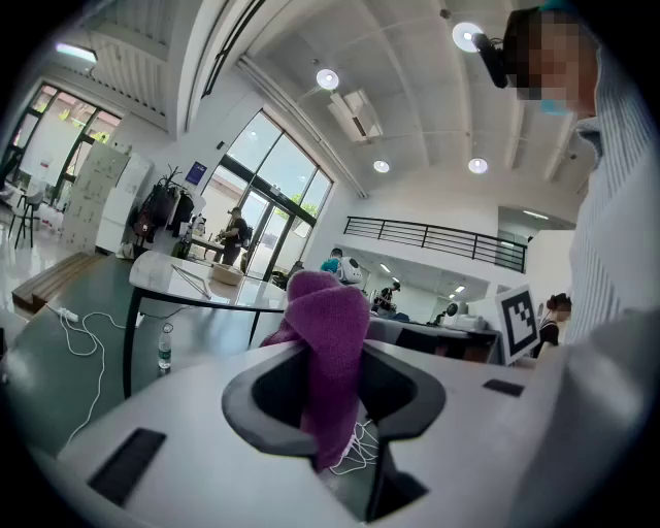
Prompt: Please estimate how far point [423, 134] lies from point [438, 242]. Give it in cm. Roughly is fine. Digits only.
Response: 349

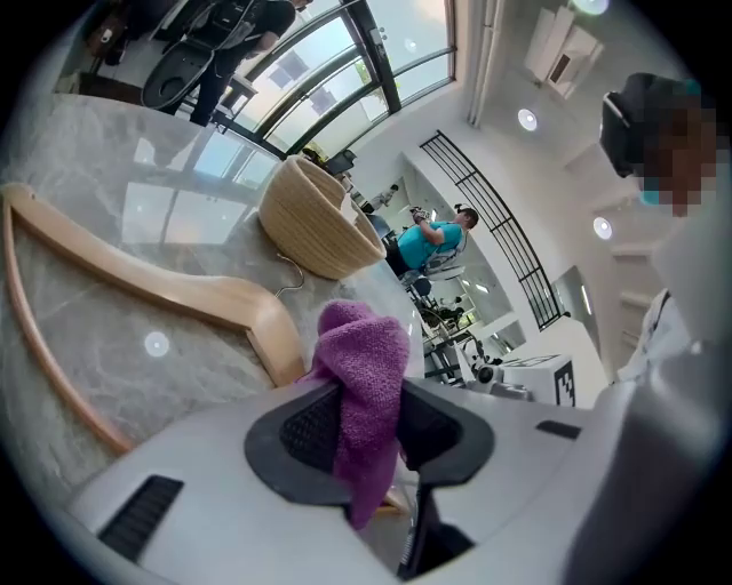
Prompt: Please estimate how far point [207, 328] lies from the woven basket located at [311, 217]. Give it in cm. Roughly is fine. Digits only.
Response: 14

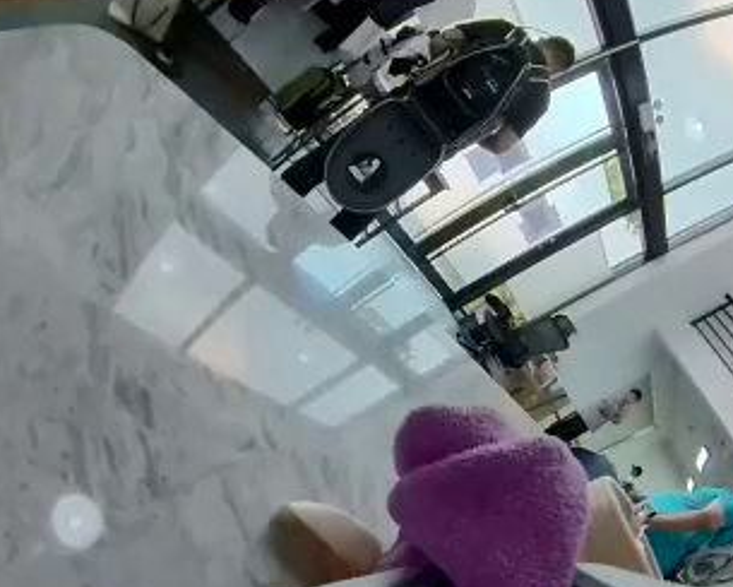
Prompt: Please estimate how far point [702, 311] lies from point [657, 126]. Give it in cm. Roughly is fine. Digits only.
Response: 303

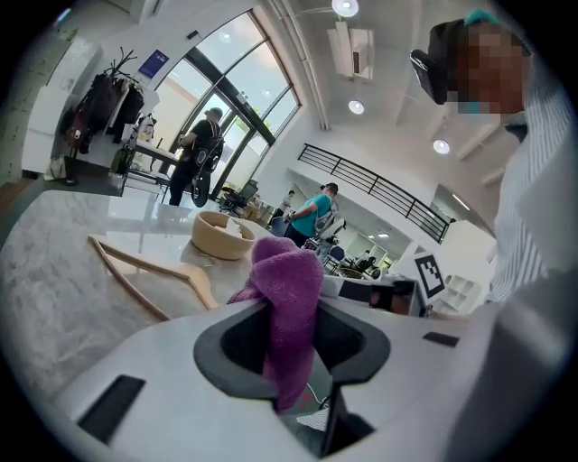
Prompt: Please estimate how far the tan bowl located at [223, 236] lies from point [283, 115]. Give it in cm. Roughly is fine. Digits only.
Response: 533

